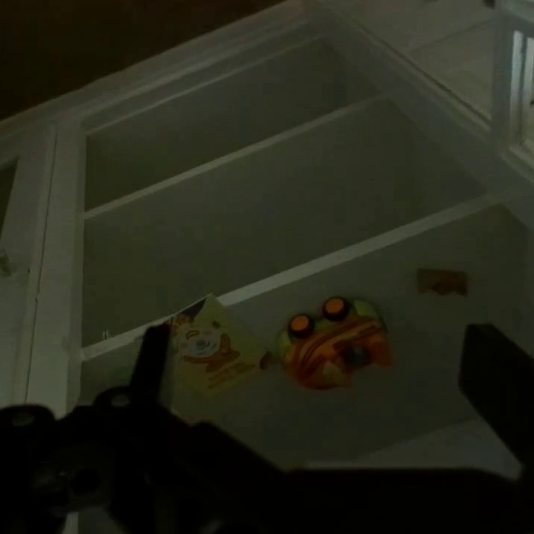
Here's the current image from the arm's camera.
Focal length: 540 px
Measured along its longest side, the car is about 4.7 inches.
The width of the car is 3.1 inches.
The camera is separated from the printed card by 24.4 inches.
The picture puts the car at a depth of 22.8 inches.
